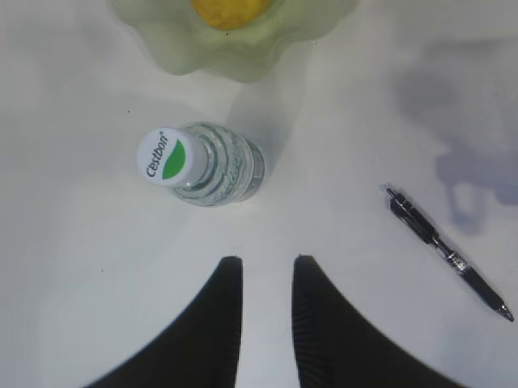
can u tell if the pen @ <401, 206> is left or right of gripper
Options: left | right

right

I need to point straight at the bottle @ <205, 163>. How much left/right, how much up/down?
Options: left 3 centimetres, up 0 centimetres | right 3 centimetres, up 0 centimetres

left 3 centimetres, up 0 centimetres

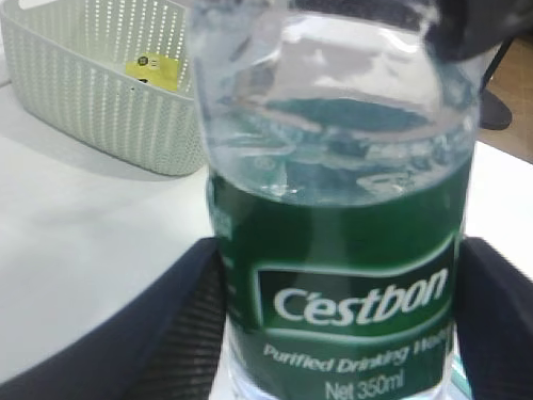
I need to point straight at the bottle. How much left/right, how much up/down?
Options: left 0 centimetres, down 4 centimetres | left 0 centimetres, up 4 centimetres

left 0 centimetres, up 4 centimetres

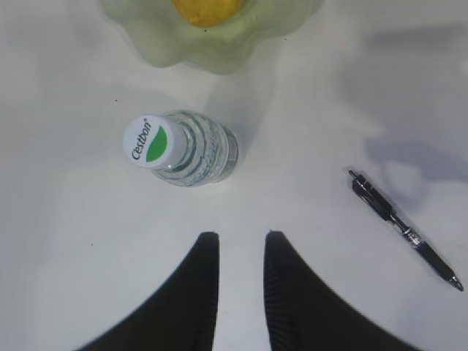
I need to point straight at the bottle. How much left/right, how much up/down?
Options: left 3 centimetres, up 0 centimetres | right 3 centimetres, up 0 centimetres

left 3 centimetres, up 0 centimetres

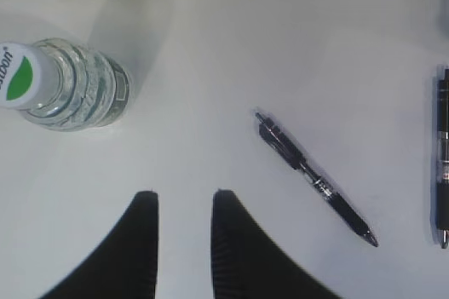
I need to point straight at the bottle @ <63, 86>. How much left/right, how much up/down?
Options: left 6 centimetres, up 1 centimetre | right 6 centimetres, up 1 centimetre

left 6 centimetres, up 1 centimetre

